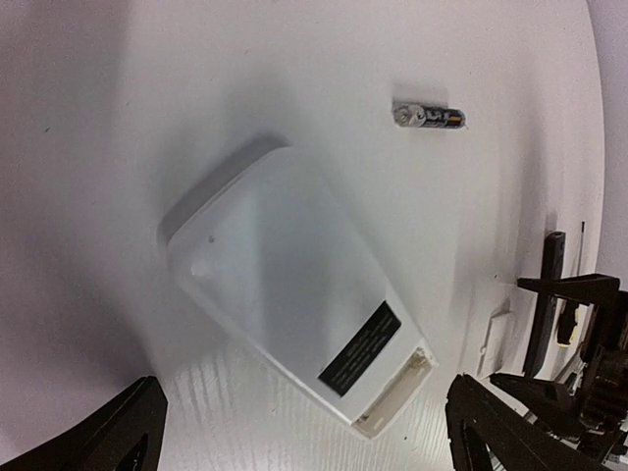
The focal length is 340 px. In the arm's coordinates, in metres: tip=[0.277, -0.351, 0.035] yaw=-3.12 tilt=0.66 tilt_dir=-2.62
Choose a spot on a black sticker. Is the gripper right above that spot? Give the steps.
Black sticker: pixel (351, 362)
Going straight down, the gripper lands at: (286, 386)
Error right in the picture ≈ 0.026 m
Error up in the picture ≈ 0.001 m
Picture right, in the arm's axes = (cos(yaw), sin(yaw)) = (cos(-3.12), sin(-3.12)) = (-1.000, -0.022)
Picture up, in the arm's axes = (-sin(yaw), cos(yaw)) = (0.022, -1.000)
Move = error right × picture right + error up × picture up = 0.026 × (-1.000, -0.022) + 0.001 × (0.022, -1.000) = (-0.026, -0.002) m
New position = tip + move = (0.277, -0.351) + (-0.026, -0.002) = (0.251, -0.353) m
Length of the move = √((-0.026)² + (-0.002)²) = 0.026 m
Lined up (within 0.02 m)? 0.026 ≥ 0.02, so no
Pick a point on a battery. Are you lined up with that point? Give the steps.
Battery: pixel (410, 115)
Going straight down, the gripper lands at: (286, 386)
Error right in the picture ≈ 0.063 m
Error up in the picture ≈ 0.094 m
Picture right, in the arm's axes = (cos(yaw), sin(yaw)) = (cos(-3.12), sin(-3.12)) = (-1.000, -0.022)
Picture up, in the arm's axes = (-sin(yaw), cos(yaw)) = (0.022, -1.000)
Move = error right × picture right + error up × picture up = 0.063 × (-1.000, -0.022) + 0.094 × (0.022, -1.000) = (-0.061, -0.095) m
New position = tip + move = (0.277, -0.351) + (-0.061, -0.095) = (0.216, -0.446) m
Length of the move = √((-0.061)² + (-0.095)²) = 0.113 m
Lined up (within 0.02 m)? 0.113 ≥ 0.02, so no
